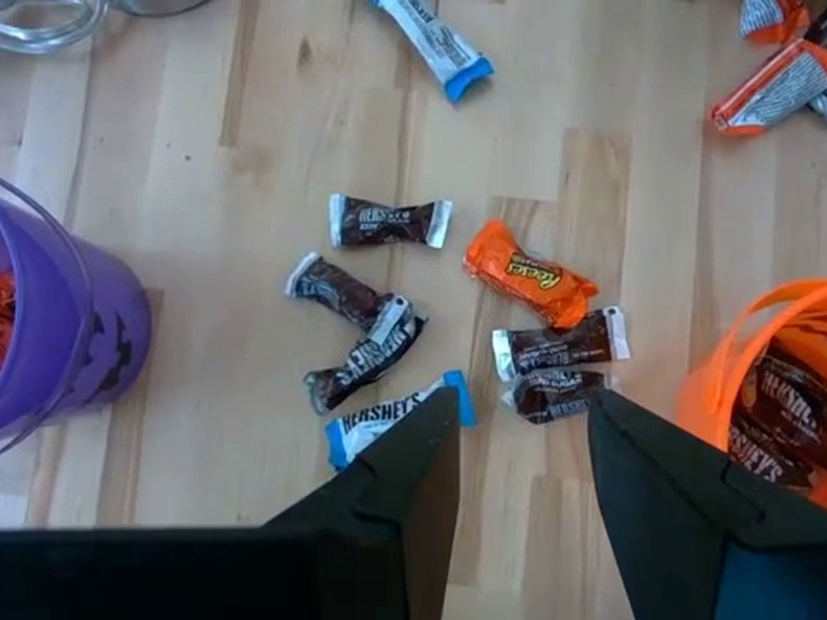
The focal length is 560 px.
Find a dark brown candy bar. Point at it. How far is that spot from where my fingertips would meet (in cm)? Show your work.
Where the fingertips would meet: pixel (527, 412), depth ≈ 11.0 cm
Dark brown candy bar: pixel (369, 223), depth ≈ 33.3 cm
Ahead = object depth - fingertip depth = 33.3 - 11.0 = 22.3 cm
Right of the fingertips ≈ -7.3 cm
Down from the fingertips ≈ -7.4 cm
Straight-line distance = √(ahead² + right² + down²) = √(22.3² + (-7.3)² + (-7.4)²) = 24.6 cm
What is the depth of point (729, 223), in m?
0.342
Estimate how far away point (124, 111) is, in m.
0.361
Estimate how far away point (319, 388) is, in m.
0.324
